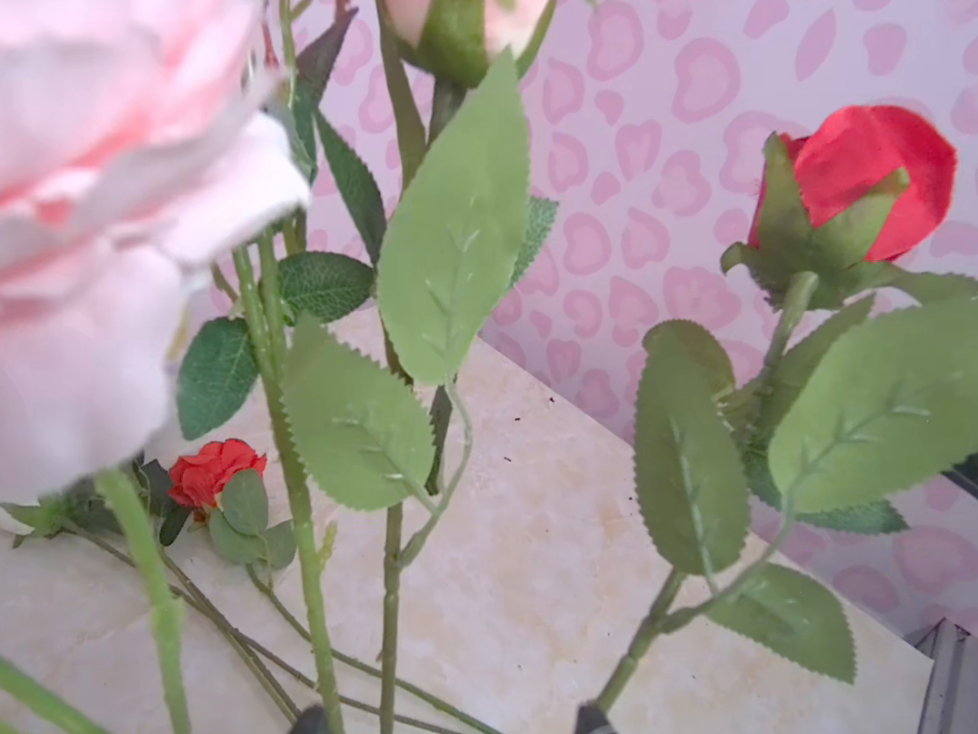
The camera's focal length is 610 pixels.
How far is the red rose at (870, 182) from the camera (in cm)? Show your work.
Actual size ≈ 5.3 cm
Opposite edges: (807, 211), (952, 145)
Size in the image = √((952 - 807)² + (211 - 145)²) = 159 px
Distance from the camera = focal length × actual size / size in the image = 610 × 5.3 / 159 = 20.3 cm
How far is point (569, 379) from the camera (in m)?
0.830
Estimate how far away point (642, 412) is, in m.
0.158
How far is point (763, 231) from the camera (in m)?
0.199
